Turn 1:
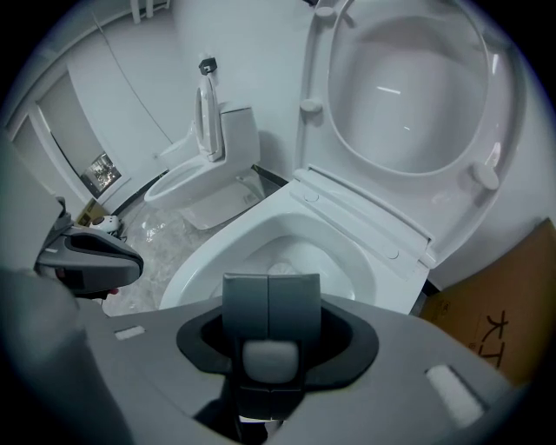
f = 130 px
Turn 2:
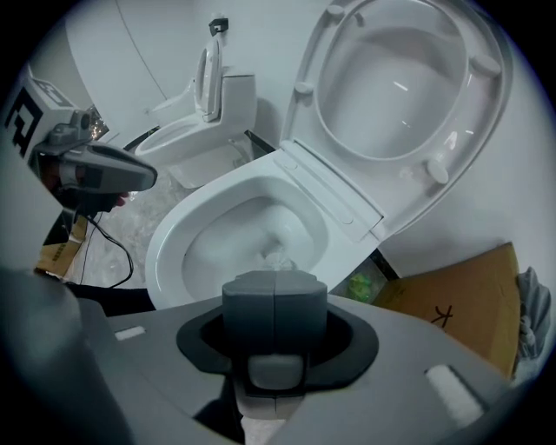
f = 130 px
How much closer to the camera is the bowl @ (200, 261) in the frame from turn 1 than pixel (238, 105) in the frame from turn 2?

27.8cm.

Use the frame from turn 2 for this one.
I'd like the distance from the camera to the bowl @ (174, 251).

25.3cm.

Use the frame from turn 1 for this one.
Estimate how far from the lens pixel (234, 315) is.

6.4cm.

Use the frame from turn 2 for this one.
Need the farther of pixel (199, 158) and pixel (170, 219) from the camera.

Pixel (199, 158).

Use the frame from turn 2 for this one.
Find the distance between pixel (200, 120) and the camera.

57.1cm.

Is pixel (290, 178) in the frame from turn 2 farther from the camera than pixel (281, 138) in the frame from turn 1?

No.

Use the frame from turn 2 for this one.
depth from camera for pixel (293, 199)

35.5cm.

